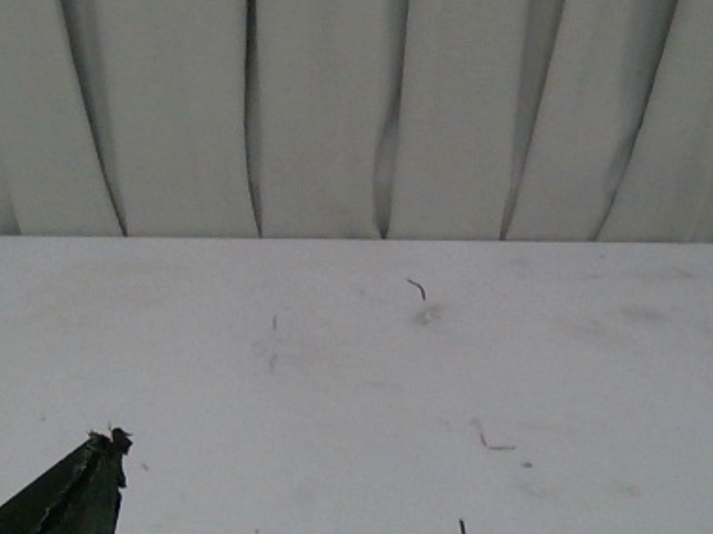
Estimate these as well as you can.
Of the two, the surface at 659,251 and the surface at 578,472, which one is farther back? -> Of the surface at 659,251 and the surface at 578,472, the camera is farther from the surface at 659,251.
Work out which of the surface at 661,420 and the surface at 57,42 is closer to the camera. -> Between the surface at 661,420 and the surface at 57,42, the lens is nearest to the surface at 661,420.
Which object, the surface at 507,395 or the surface at 187,510, has more distance to the camera? -> When the surface at 507,395 and the surface at 187,510 are compared by camera distance, the farther is the surface at 507,395.
Determine the distance from the surface at 507,395 to the surface at 659,251. Roughly is fine. -> Measured in 3D, the distance from the surface at 507,395 to the surface at 659,251 is 27 cm.
Tell me the distance between the surface at 578,472 and the surface at 661,420. Roughly is fine. -> The actual distance between the surface at 578,472 and the surface at 661,420 is close to 8 cm.
How far is the surface at 687,422 from where the picture was taken? Roughly is fine. -> As far as I can tell, the surface at 687,422 is 49 cm from the camera.
Estimate the true distance between the surface at 187,510 and the surface at 687,422. Roughly is fine. -> Between the surface at 187,510 and the surface at 687,422, the distance is 32 cm.
